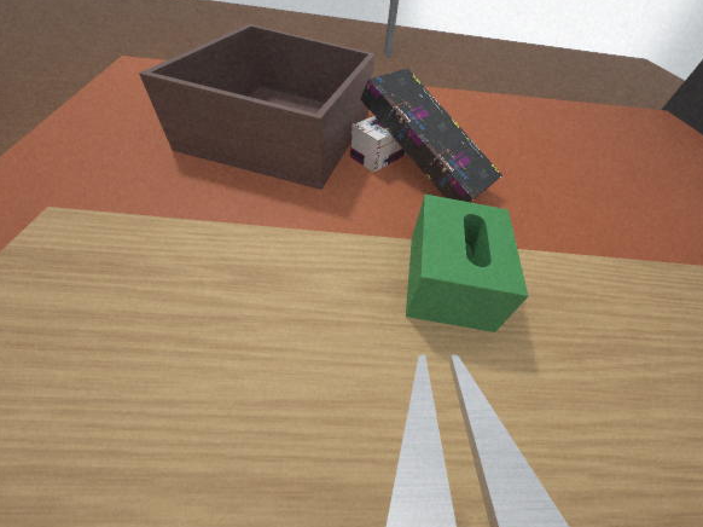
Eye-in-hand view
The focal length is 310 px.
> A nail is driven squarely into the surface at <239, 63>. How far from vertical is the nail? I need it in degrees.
90 degrees
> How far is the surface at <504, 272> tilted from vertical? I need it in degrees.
90 degrees
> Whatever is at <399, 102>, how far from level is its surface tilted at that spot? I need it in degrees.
21 degrees
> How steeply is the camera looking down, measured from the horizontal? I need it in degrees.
52 degrees
